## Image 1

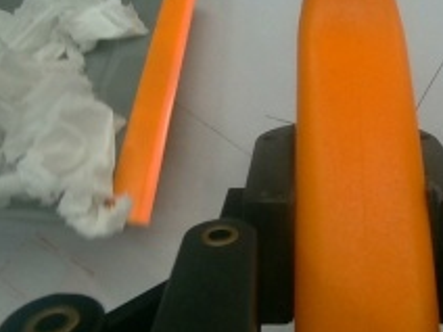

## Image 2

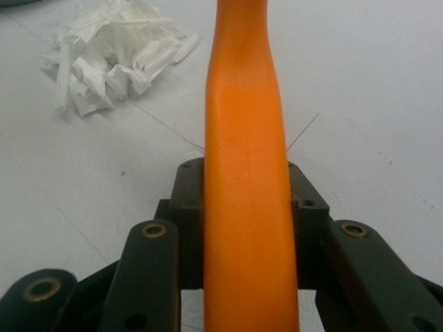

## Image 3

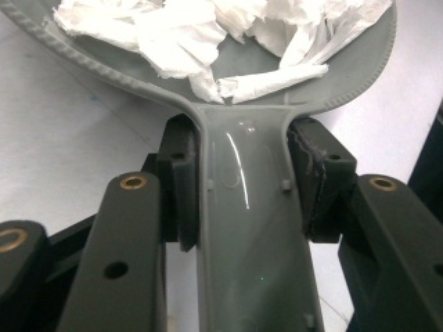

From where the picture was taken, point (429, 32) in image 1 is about 23cm away.
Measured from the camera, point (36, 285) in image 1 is 22cm away.
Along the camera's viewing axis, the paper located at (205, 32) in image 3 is 13cm out.
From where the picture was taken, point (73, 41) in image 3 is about 11cm away.
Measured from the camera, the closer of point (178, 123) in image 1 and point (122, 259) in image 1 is point (122, 259) in image 1.
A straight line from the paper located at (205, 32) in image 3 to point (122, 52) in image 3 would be 4cm long.
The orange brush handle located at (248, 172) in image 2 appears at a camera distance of 8cm.
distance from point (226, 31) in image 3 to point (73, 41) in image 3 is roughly 7cm
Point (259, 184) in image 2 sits 8cm from the camera.
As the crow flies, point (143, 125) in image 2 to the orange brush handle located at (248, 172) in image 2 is 16cm.
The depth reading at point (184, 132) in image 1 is 24cm.
